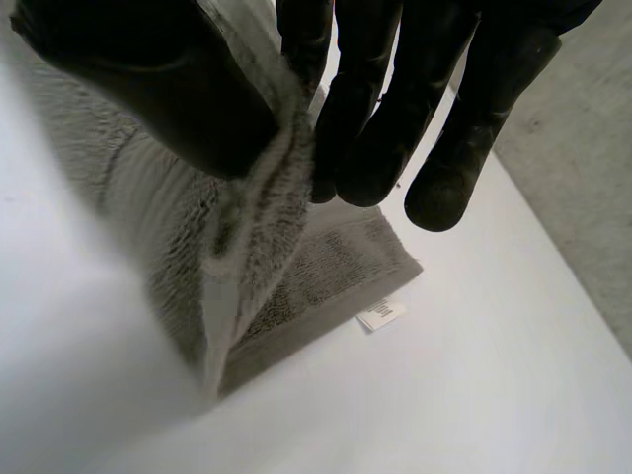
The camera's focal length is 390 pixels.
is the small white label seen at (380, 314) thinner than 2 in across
Yes.

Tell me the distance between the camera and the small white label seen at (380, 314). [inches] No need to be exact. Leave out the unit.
13

